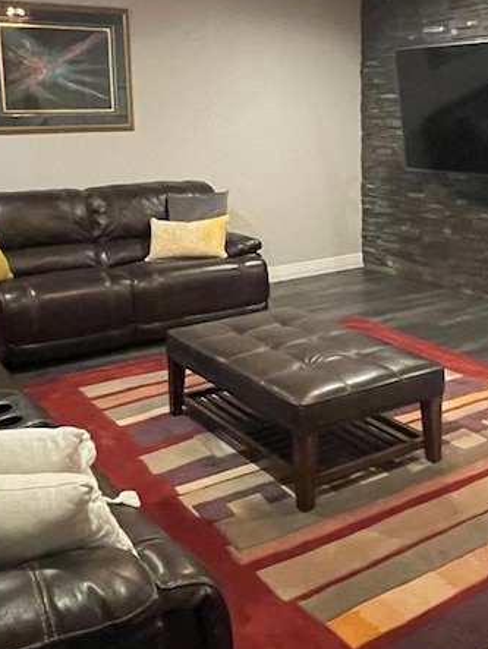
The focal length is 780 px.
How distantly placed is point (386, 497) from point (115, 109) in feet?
12.1

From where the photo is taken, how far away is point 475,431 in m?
3.34

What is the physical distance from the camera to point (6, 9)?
4.97 metres

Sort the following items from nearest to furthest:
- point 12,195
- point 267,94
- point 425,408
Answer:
point 425,408
point 12,195
point 267,94

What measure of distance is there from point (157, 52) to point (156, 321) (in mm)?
2105

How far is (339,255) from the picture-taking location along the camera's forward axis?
21.8 ft

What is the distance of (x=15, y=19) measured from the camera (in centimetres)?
501

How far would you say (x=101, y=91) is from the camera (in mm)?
5400

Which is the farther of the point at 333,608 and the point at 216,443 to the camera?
the point at 216,443

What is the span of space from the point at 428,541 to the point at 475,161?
134 inches

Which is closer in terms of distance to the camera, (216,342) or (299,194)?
(216,342)

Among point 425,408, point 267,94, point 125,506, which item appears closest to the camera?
point 125,506

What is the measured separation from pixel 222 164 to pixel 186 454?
3193 millimetres

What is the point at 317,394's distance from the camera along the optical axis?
9.00 feet

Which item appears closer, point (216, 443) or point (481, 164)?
point (216, 443)

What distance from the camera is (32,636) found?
141cm

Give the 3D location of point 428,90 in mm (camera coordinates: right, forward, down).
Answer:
(1322, 5380, -1681)

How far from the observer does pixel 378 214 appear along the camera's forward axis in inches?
256

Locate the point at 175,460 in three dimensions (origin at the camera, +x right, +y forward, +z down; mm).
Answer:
(-271, 3236, 542)

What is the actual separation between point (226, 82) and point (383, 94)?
1330mm

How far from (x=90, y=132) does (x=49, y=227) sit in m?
0.87

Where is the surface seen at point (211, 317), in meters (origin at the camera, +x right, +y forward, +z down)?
(-0.19, 4.88, -0.05)

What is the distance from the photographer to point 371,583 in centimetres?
239
